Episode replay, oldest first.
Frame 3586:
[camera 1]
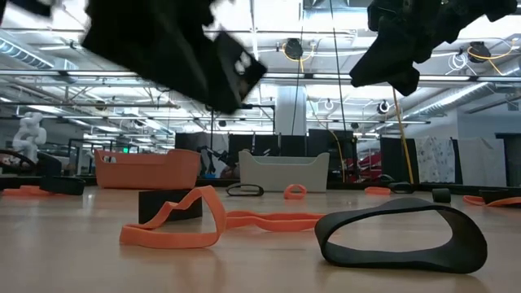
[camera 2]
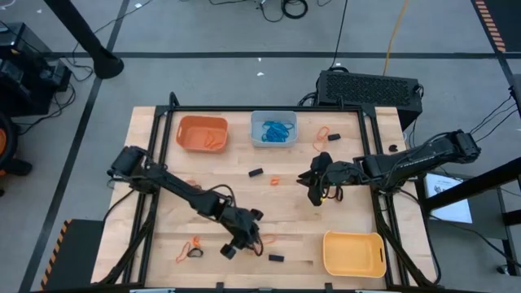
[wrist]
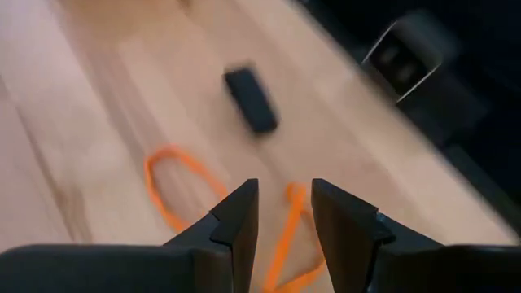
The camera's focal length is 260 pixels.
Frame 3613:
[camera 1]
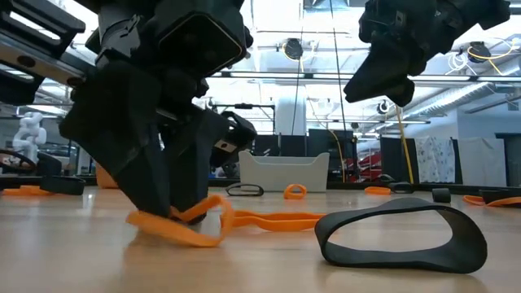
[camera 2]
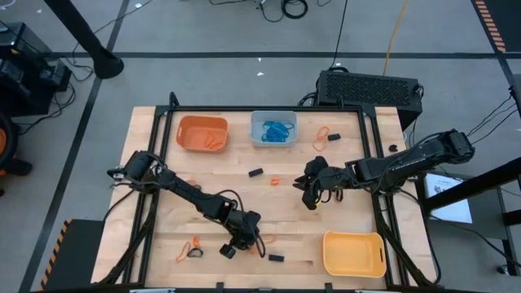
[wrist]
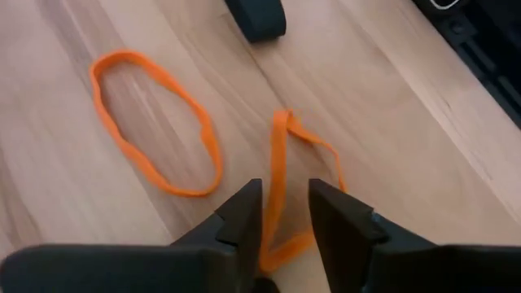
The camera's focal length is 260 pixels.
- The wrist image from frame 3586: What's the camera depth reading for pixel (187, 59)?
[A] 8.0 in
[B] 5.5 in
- [A]
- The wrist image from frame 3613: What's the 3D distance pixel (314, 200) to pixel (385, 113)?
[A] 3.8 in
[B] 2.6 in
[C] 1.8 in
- [B]
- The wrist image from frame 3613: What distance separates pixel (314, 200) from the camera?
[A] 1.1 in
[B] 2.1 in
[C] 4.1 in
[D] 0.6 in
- [C]
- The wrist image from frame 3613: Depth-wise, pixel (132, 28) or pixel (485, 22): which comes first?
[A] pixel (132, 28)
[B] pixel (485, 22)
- [A]
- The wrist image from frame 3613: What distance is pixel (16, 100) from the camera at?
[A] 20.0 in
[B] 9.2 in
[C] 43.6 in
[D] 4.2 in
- [D]
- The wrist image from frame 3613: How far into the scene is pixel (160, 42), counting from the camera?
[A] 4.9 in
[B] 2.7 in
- [A]
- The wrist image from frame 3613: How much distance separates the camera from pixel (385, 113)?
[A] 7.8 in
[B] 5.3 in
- [B]
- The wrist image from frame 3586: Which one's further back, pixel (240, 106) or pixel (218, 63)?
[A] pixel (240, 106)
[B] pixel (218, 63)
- [B]
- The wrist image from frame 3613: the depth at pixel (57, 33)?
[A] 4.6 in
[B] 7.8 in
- [A]
